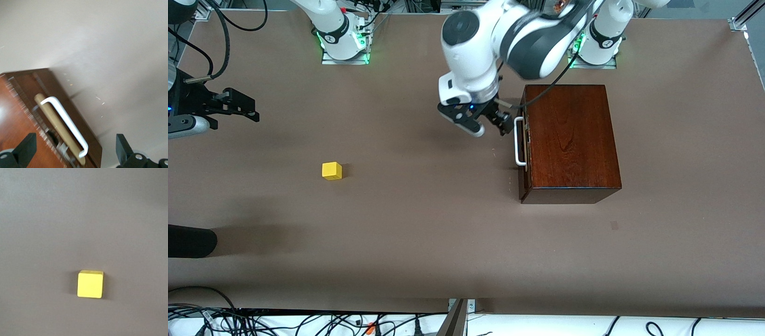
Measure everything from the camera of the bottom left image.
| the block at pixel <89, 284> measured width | 0.05 m |
